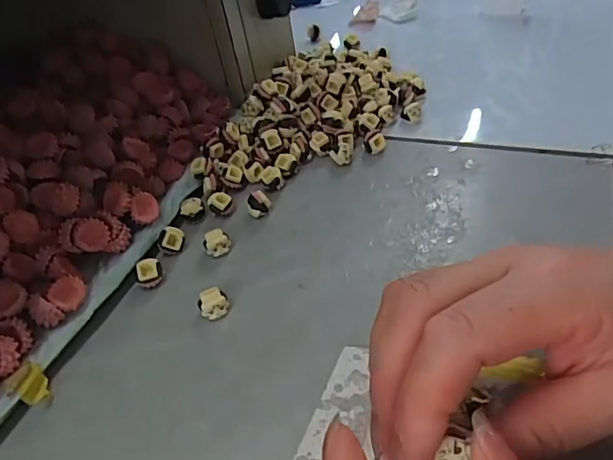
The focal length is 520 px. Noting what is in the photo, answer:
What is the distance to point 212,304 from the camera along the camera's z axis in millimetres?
283

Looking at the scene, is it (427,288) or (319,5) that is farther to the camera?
(319,5)

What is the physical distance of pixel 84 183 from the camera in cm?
32.4

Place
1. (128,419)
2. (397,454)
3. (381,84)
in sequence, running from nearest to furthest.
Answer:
(397,454)
(128,419)
(381,84)

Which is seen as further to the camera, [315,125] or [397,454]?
[315,125]

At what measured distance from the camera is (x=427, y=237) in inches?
12.28

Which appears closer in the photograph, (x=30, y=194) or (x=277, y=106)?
(x=30, y=194)

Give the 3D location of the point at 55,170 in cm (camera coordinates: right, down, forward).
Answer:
(-15.9, -3.8, 32.8)

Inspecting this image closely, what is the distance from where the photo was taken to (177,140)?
0.38m

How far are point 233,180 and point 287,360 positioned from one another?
0.15m

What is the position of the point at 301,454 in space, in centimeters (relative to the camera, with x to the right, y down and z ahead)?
(-0.2, 9.6, 22.4)

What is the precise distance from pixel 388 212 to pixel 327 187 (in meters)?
0.05

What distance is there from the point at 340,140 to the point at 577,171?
15.8cm

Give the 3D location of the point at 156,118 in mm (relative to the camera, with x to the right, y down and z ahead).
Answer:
(-109, -81, 375)

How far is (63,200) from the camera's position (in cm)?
30.5

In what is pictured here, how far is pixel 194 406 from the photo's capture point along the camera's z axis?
25.1 centimetres

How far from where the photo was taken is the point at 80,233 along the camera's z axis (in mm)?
300

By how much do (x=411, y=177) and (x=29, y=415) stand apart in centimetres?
26.6

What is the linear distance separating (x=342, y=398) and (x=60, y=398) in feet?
0.48

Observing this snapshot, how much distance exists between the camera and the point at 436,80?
439 millimetres

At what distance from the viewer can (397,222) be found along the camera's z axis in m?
0.33

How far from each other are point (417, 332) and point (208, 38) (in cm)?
30.5

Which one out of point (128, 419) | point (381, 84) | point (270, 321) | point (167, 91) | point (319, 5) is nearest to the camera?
point (128, 419)
